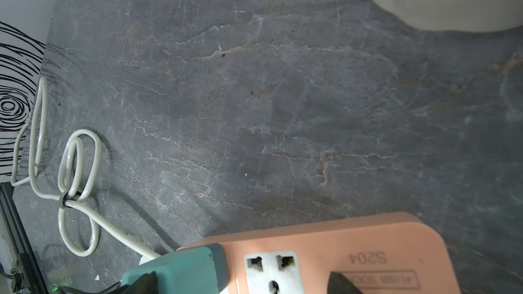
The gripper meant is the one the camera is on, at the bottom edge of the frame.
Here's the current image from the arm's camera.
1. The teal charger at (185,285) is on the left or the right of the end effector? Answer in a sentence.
To reach the teal charger at (185,285), the hand has to go left.
